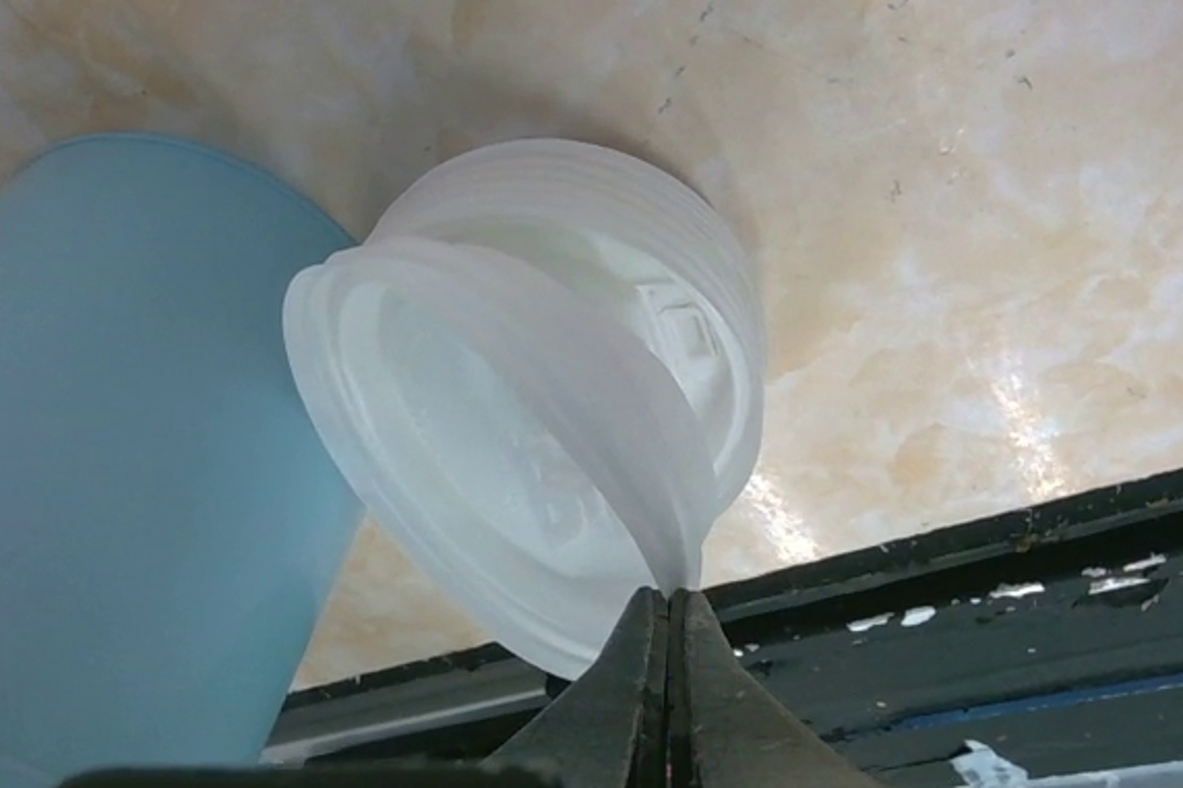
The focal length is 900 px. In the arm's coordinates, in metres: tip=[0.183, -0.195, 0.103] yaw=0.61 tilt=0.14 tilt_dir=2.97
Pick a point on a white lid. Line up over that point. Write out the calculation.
White lid: at (524, 342)
Going straight down, the gripper lands at: (695, 416)
Error right in the picture ≈ -0.025 m
Error up in the picture ≈ 0.038 m
Picture right, in the arm's axes = (cos(yaw), sin(yaw)) = (cos(0.61), sin(0.61)) = (0.820, 0.573)
Picture up, in the arm's axes = (-sin(yaw), cos(yaw)) = (-0.573, 0.820)
Move = error right * picture right + error up * picture up = -0.025 * (0.820, 0.573) + 0.038 * (-0.573, 0.820) = (-0.042, 0.017) m
New position = tip + move = (0.183, -0.195) + (-0.042, 0.017) = (0.141, -0.178) m
Length of the move = sqrt((-0.042)^2 + 0.017^2) = 0.045 m
Lined up to begin with (within 0.02 m)? 0.045 >= 0.02, so no
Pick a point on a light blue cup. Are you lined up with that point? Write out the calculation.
Light blue cup: at (67, 505)
Going straight down, the gripper lands at: (695, 416)
Error right in the picture ≈ -0.098 m
Error up in the picture ≈ 0.016 m (as if seen from straight overhead; perspective puts the point's pixel below the landing spot)
Picture right, in the arm's axes = (cos(yaw), sin(yaw)) = (cos(0.61), sin(0.61)) = (0.820, 0.573)
Picture up, in the arm's axes = (-sin(yaw), cos(yaw)) = (-0.573, 0.820)
Move = error right * picture right + error up * picture up = -0.098 * (0.820, 0.573) + 0.016 * (-0.573, 0.820) = (-0.090, -0.043) m
New position = tip + move = (0.183, -0.195) + (-0.090, -0.043) = (0.093, -0.238) m
Length of the move = sqrt((-0.090)^2 + (-0.043)^2) = 0.100 m
Lined up (within 0.02 m)? 0.100 >= 0.02, so no
